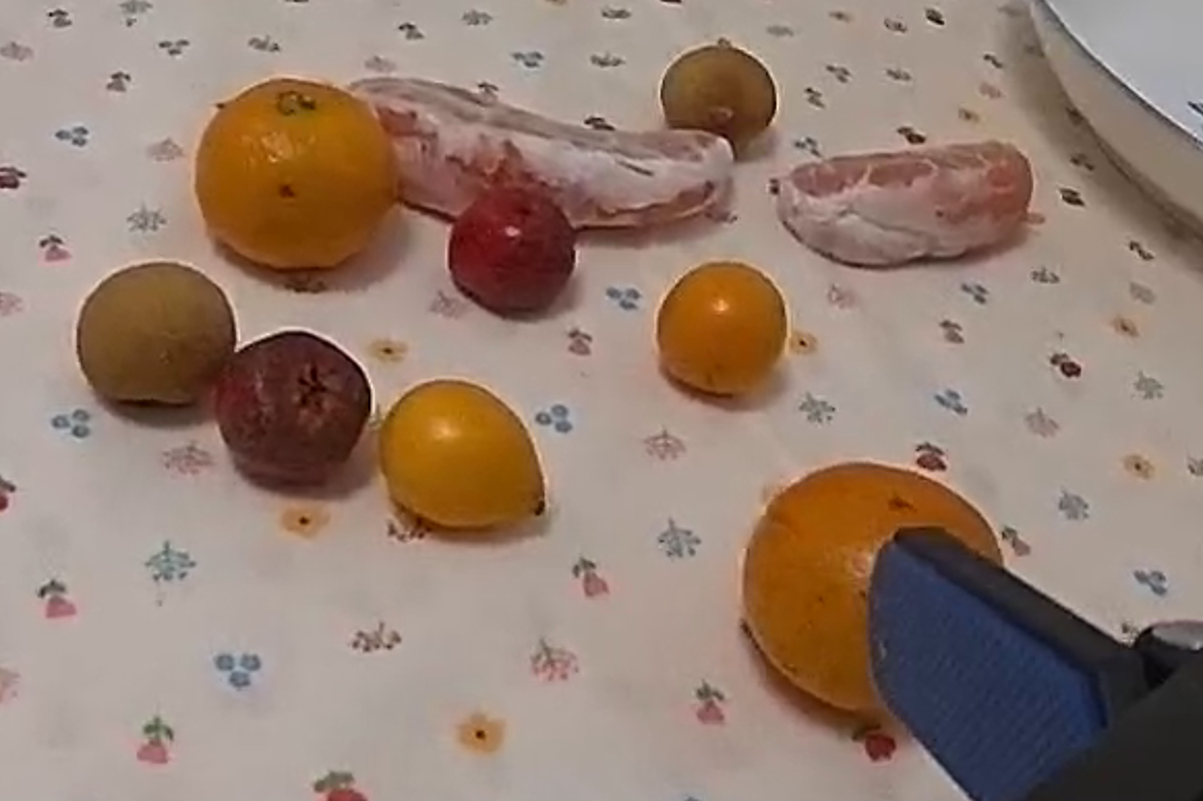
Laying a cloth over one half of the frame, right or left, which half leaves the large orange at [810, 553] uncovered?
=> left
If the wrist camera rolled 180 degrees about its lens axis, on which side of the dark red fruit at [510, 255] would the large orange at [810, 553] appear, right or left?
=> left
